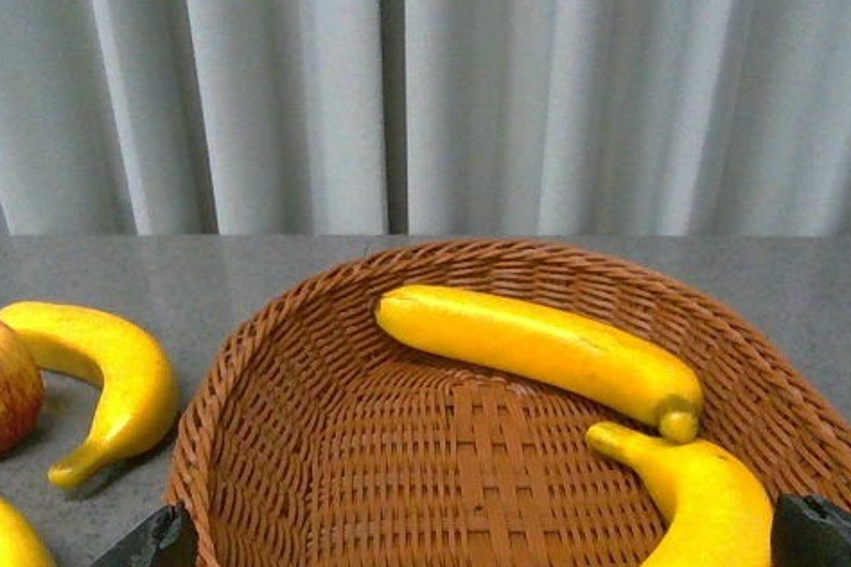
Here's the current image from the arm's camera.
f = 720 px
Relative to the hand, does the straight banana at column 573, row 352 fall on the left or right?
=> right
After going 6.5 inches forward, am I still short of the straight banana at column 573, row 352? Answer yes or no.
=> yes
What is the remaining forward travel for the fingers to reach the basket at column 410, row 514? [inches]
=> 6.4 inches
